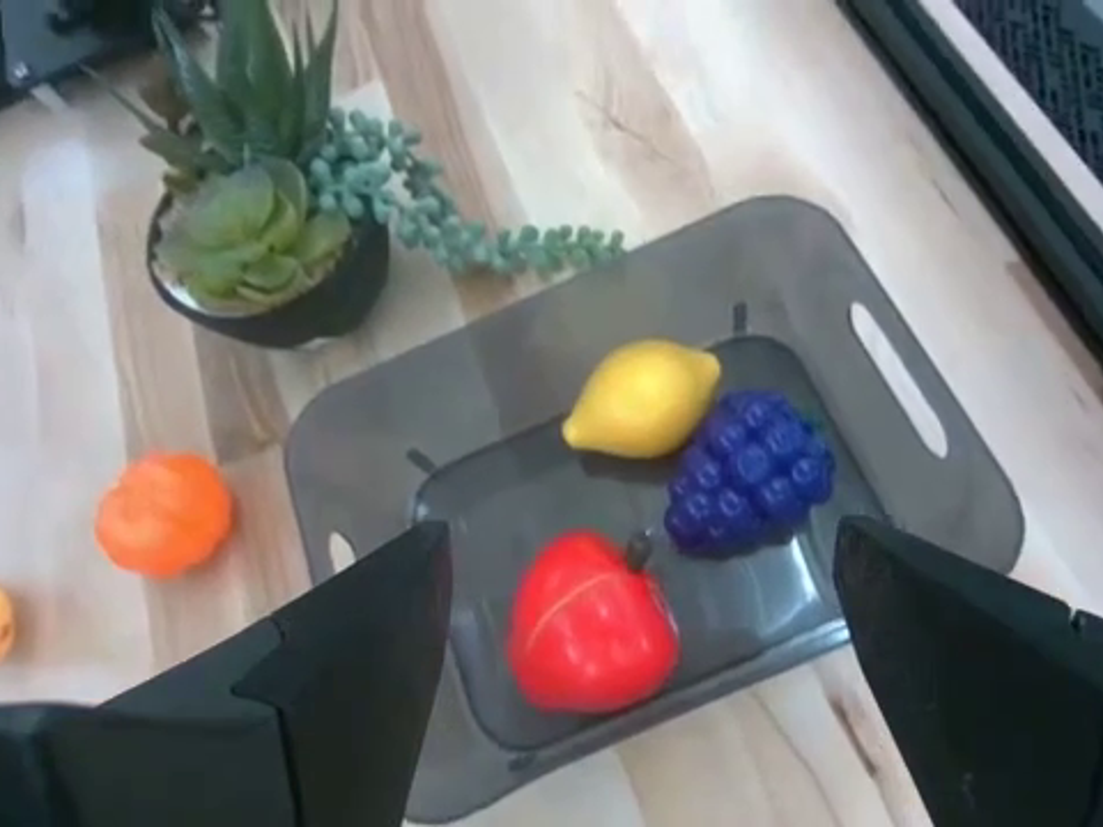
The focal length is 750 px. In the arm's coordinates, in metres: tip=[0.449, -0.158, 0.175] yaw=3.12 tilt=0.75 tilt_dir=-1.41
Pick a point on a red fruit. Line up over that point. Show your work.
Red fruit: pixel (596, 642)
Spot straight below the gripper: (681, 635)
Offset right in the picture ≈ -0.026 m
Offset up in the picture ≈ -0.003 m
Picture right, in the arm's axes = (cos(yaw), sin(yaw)) = (cos(3.12), sin(3.12)) = (-1.000, 0.022)
Picture up, in the arm's axes = (-sin(yaw), cos(yaw)) = (-0.022, -1.000)
Move = offset right × picture right + offset up × picture up = -0.026 × (-1.000, 0.022) + (-0.003) × (-0.022, -1.000) = (0.026, 0.002) m
Target = tip + move = (0.449, -0.158) + (0.026, 0.002) = (0.475, -0.156) m
Distance to move = √(0.026² + 0.002²) = 0.026 m
Lined up already (within 0.02 m)? 0.026 ≥ 0.02, so no
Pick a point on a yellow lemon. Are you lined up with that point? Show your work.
Yellow lemon: pixel (642, 405)
Spot straight below the gripper: (681, 635)
Offset right in the picture ≈ -0.011 m
Offset up in the picture ≈ 0.081 m
Picture right, in the arm's axes = (cos(yaw), sin(yaw)) = (cos(3.12), sin(3.12)) = (-1.000, 0.022)
Picture up, in the arm's axes = (-sin(yaw), cos(yaw)) = (-0.022, -1.000)
Move = offset right × picture right + offset up × picture up = -0.011 × (-1.000, 0.022) + 0.081 × (-0.022, -1.000) = (0.009, -0.081) m
Target = tip + move = (0.449, -0.158) + (0.009, -0.081) = (0.458, -0.239) m
Distance to move = √(0.009² + (-0.081)²) = 0.081 m
Lined up (within 0.02 m)? 0.081 ≥ 0.02, so no
